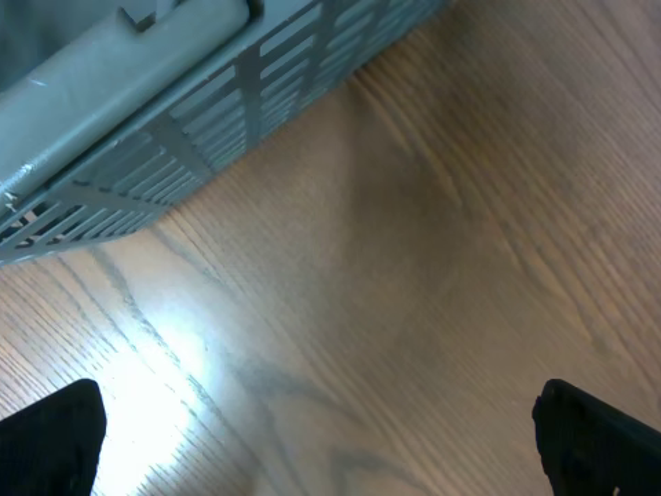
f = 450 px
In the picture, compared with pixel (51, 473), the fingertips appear higher.
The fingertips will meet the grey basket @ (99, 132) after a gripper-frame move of 0.039 m to the left, 0.055 m up and 0.012 m forward.
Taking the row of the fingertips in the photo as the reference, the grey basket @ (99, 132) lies above it.
